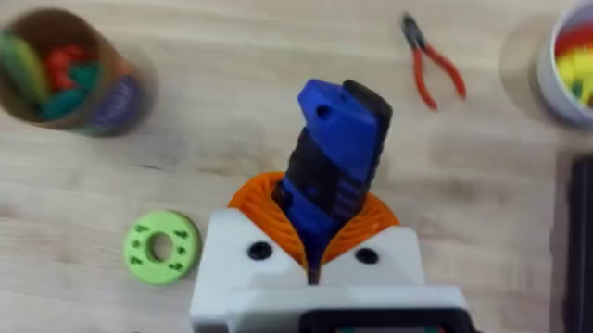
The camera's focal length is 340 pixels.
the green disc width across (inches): 3.6
